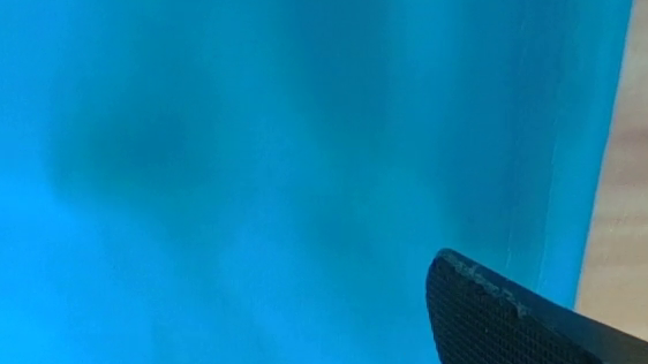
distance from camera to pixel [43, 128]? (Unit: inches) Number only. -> 6.4
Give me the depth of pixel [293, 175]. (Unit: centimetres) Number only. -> 16.6
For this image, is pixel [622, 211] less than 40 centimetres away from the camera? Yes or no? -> Yes
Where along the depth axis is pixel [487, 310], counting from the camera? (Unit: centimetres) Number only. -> 12.5
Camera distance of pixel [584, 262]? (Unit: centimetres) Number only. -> 17.5
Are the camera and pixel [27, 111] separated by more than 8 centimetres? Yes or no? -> Yes
